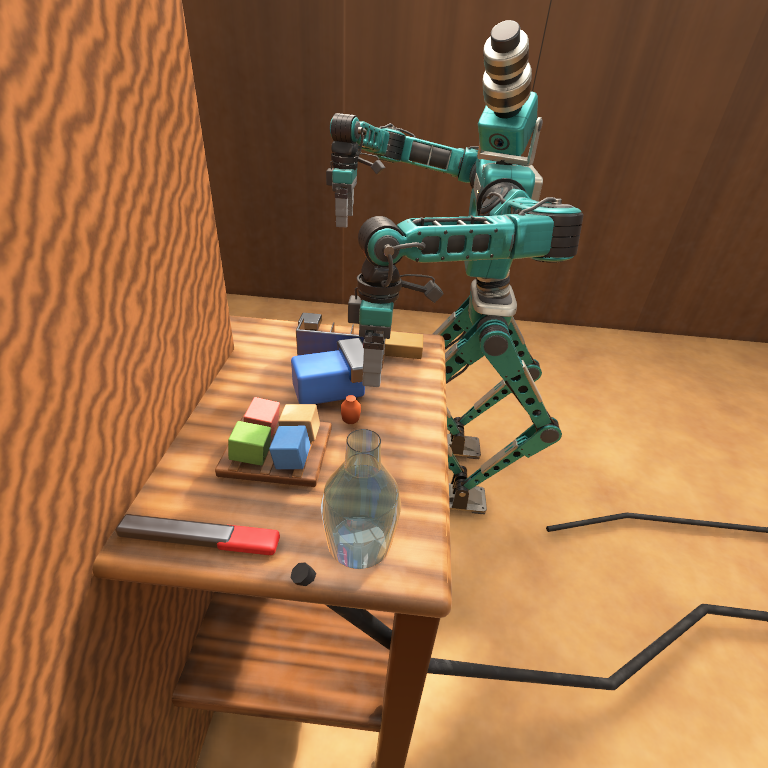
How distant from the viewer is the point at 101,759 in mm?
681

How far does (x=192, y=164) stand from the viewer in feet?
2.549

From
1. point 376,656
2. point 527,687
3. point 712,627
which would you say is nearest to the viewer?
point 376,656

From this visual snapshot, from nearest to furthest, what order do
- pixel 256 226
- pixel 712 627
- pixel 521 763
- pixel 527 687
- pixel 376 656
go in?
pixel 376 656, pixel 521 763, pixel 527 687, pixel 712 627, pixel 256 226

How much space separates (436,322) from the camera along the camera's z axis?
2846mm

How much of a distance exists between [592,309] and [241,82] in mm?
2268

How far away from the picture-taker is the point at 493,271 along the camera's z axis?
1286 mm

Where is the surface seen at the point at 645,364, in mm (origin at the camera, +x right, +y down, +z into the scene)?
(1431, -107, 2588)

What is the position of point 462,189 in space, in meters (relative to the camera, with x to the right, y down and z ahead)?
(0.417, -1.034, 2.515)

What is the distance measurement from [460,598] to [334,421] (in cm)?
86.9

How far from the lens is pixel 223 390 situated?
92.5 centimetres

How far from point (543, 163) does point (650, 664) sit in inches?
86.42

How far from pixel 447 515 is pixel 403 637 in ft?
0.586

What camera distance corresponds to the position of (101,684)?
662 millimetres

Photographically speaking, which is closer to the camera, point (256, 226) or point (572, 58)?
point (572, 58)

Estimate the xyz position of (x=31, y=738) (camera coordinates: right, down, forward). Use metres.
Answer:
(-0.399, 0.401, 0.535)

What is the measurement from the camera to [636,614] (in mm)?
1421

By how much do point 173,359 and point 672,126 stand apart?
8.444ft

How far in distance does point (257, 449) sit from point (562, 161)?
92.36 inches

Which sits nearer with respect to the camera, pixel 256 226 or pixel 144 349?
pixel 144 349

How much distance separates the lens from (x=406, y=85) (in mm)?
2265

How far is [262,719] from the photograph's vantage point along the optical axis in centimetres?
115.0
